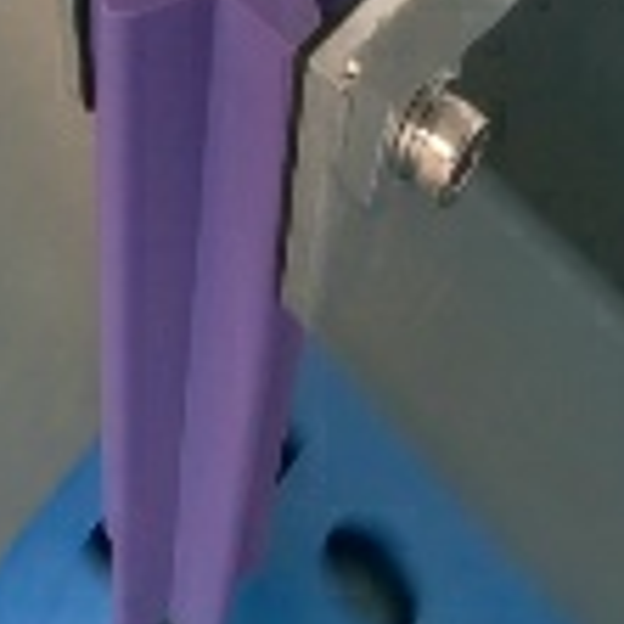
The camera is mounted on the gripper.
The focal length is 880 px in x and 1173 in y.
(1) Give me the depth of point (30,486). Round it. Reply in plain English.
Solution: The distance between the lens and point (30,486) is 43 cm.
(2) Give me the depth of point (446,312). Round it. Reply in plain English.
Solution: The distance between the lens and point (446,312) is 48 cm.
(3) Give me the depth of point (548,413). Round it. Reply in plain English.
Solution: The distance between the lens and point (548,413) is 46 cm.
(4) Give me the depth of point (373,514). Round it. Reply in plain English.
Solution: The distance between the lens and point (373,514) is 39 cm.
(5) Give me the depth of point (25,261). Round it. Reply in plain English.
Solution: The distance between the lens and point (25,261) is 47 cm.
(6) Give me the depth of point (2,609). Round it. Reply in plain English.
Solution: The distance between the lens and point (2,609) is 36 cm.
